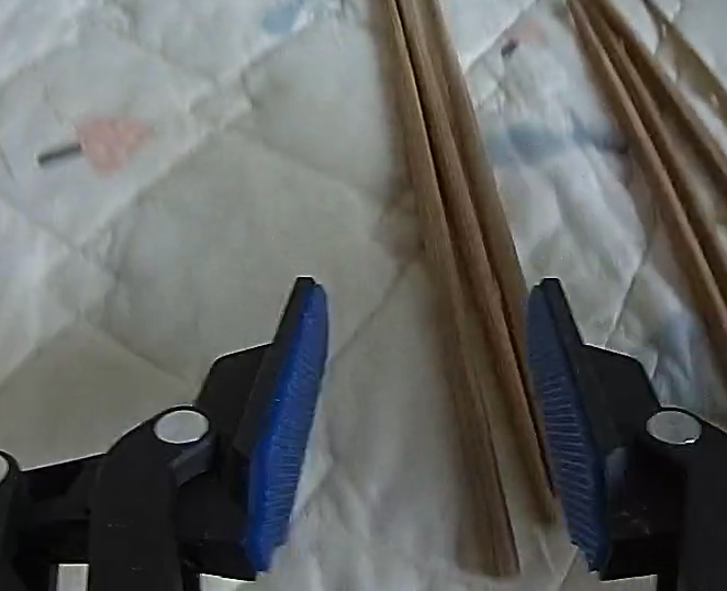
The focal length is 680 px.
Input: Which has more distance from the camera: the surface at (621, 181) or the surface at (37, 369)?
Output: The surface at (621, 181).
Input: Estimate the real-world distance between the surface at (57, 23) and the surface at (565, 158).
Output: About 20.0 centimetres.
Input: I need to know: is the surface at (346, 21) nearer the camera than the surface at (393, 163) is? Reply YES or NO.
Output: NO.
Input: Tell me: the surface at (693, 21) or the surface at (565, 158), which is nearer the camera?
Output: The surface at (565, 158).
